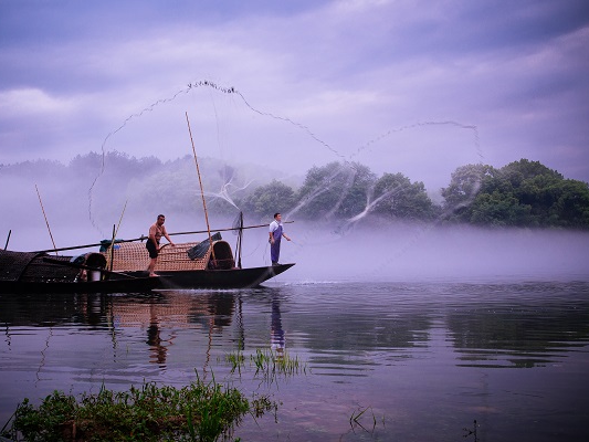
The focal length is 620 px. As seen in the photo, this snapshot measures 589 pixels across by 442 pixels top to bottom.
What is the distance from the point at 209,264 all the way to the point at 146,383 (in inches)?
865

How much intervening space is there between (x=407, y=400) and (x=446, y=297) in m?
17.3

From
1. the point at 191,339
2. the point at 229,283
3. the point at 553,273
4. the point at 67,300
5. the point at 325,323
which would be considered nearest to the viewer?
the point at 191,339

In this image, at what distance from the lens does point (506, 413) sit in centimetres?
714

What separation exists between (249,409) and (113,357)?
4189 mm

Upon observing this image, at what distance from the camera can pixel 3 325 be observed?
1541 centimetres

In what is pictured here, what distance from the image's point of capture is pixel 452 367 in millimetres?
9821

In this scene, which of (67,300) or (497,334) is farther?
(67,300)

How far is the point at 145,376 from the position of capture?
354 inches

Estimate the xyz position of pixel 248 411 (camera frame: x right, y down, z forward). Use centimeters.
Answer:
(-54, 220, 719)

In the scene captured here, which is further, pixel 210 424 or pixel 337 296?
pixel 337 296

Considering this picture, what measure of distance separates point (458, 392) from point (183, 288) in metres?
23.1

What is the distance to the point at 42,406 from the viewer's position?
679cm

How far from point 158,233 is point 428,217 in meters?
51.1

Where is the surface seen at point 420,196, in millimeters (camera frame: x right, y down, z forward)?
(14106, -2784, 70869)

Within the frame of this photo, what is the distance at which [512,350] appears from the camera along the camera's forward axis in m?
11.5

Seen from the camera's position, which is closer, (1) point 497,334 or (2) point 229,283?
(1) point 497,334

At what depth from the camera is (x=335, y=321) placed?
16302 millimetres

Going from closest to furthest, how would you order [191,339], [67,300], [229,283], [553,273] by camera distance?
[191,339], [67,300], [229,283], [553,273]

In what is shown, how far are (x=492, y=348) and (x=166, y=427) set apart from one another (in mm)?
7191

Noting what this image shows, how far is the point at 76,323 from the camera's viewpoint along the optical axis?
15939 mm

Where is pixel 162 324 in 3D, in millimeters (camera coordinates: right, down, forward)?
(-3319, 2609, 15618)

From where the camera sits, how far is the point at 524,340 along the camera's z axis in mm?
12762
